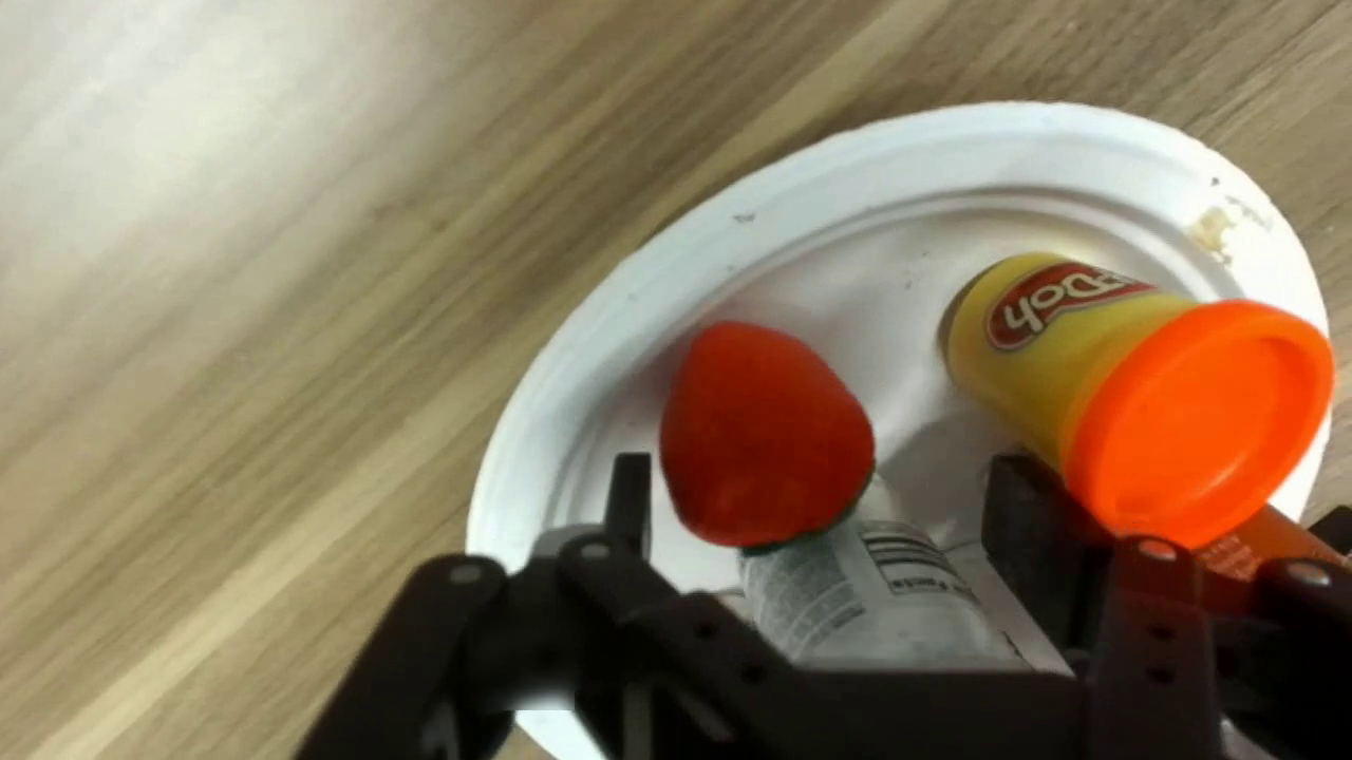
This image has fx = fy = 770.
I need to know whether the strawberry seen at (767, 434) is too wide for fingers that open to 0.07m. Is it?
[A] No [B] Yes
[A] No
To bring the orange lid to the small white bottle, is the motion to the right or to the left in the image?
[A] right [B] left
[B] left
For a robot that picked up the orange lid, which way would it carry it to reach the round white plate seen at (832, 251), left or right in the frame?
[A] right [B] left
[B] left
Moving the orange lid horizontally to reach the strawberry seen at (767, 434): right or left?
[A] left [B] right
[A] left
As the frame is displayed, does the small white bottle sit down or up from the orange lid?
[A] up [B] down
[B] down
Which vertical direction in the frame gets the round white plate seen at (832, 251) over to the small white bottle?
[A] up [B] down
[B] down
